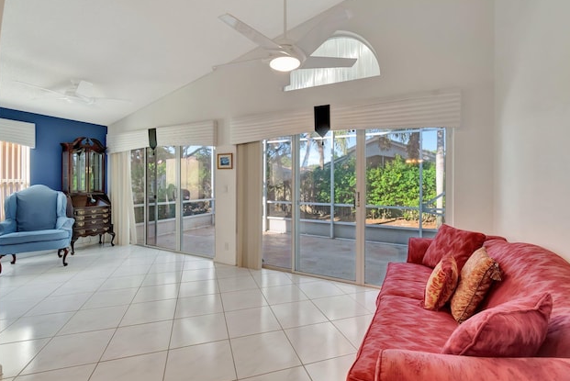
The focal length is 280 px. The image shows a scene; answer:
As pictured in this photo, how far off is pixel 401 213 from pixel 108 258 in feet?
15.2

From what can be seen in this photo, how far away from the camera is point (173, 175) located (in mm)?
5211

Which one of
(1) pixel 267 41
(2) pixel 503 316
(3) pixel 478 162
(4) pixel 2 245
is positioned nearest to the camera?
(2) pixel 503 316

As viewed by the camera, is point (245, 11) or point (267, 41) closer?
point (267, 41)

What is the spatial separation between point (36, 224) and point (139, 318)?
10.3 ft

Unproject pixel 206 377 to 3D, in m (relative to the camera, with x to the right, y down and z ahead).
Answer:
(-0.51, 1.21, 1.78)

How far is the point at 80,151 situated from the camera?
5.15 meters

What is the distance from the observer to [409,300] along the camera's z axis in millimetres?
1934

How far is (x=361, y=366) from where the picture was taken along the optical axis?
120cm

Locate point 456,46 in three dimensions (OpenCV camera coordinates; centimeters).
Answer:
(174, -146, 280)

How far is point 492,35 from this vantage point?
2661 millimetres

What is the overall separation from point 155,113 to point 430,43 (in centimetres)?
445

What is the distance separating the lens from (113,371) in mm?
1844

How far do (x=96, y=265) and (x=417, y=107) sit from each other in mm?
4901

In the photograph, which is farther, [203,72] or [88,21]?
[203,72]

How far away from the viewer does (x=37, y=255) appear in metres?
4.66

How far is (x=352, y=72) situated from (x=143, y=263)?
4154 mm

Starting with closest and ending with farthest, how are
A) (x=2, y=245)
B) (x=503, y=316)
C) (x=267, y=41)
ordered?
(x=503, y=316) → (x=267, y=41) → (x=2, y=245)

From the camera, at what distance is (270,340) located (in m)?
2.22

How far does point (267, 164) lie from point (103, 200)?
12.1ft

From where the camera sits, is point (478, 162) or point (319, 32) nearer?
point (319, 32)

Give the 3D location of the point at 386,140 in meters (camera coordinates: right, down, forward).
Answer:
(1.23, -0.60, 3.36)

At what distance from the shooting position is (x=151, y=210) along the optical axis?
18.2ft
